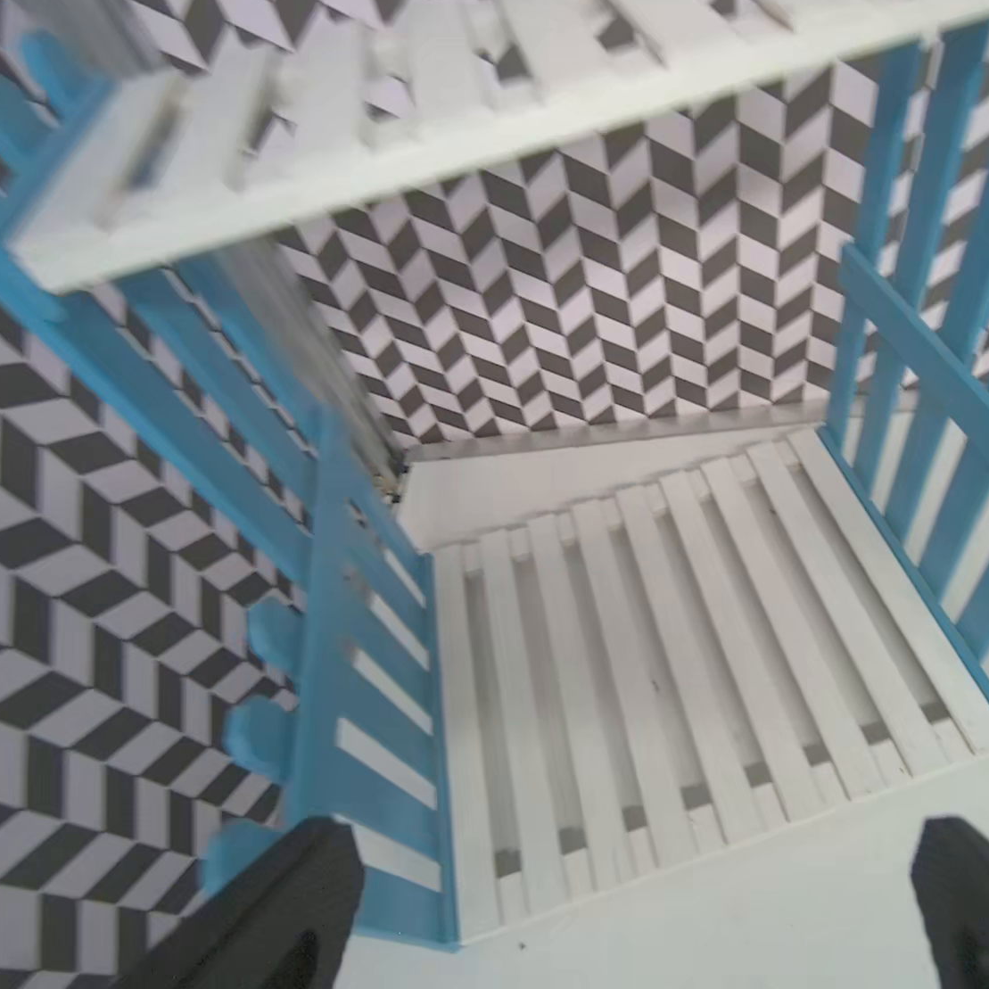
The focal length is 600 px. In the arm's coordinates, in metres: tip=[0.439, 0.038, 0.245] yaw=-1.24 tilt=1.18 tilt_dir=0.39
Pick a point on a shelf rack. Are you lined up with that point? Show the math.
Shelf rack: at (695, 649)
Going straight down, the gripper lands at: (670, 949)
Error right in the image ≈ 0.028 m
Error up in the image ≈ 0.132 m
Image right, in the arm's axes = (cos(yaw), sin(yaw)) = (cos(-1.24), sin(-1.24)) = (0.325, -0.946)
Image up, in the arm's axes = (-sin(yaw), cos(yaw)) = (0.946, 0.325)
Move = error right × image right + error up × image up = 0.028 × (0.325, -0.946) + 0.132 × (0.946, 0.325) = (0.134, 0.016) m
Target = tip + move = (0.439, 0.038) + (0.134, 0.016) = (0.573, 0.054) m
Distance to move = √(0.134² + 0.016²) = 0.135 m
Lined up (within 0.02 m)? 0.135 ≥ 0.02, so no
